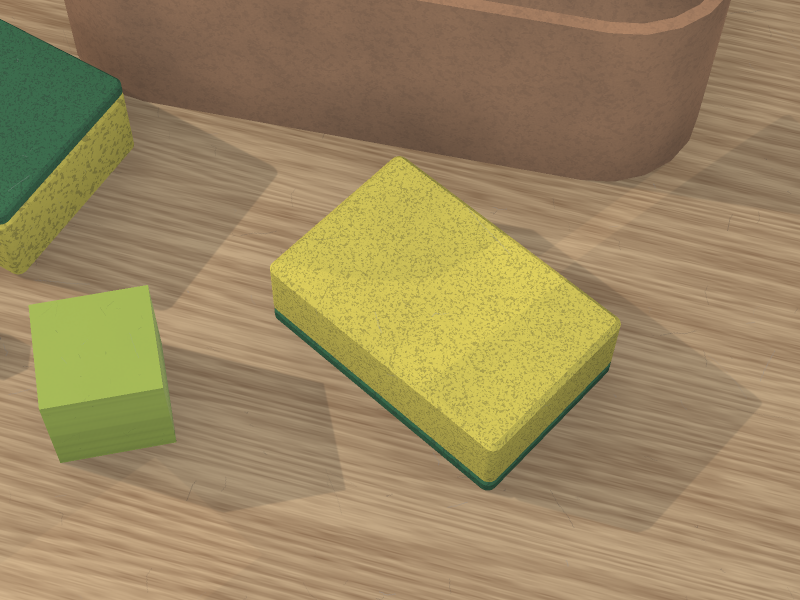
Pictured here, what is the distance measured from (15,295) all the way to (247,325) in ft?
0.285

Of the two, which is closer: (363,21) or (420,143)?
(363,21)

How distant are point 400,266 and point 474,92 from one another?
7.7 cm

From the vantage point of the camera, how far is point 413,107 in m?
0.592

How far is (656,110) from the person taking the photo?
0.574 meters

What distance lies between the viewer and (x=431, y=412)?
1.723 ft

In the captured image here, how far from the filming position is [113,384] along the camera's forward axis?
51.3 cm

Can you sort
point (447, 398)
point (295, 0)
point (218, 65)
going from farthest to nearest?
point (218, 65) → point (295, 0) → point (447, 398)

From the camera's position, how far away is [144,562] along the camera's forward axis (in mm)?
524

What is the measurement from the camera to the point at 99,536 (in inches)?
20.80

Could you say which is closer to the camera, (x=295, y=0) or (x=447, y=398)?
(x=447, y=398)

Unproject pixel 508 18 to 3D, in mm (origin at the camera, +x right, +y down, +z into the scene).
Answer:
(37, -97, 539)

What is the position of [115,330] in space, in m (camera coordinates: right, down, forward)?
(-0.095, 0.010, 0.523)

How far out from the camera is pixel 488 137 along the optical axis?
1.960 feet

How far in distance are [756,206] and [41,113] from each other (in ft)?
0.891

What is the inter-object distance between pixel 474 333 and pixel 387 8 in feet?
0.388

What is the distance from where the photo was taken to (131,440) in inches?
21.22
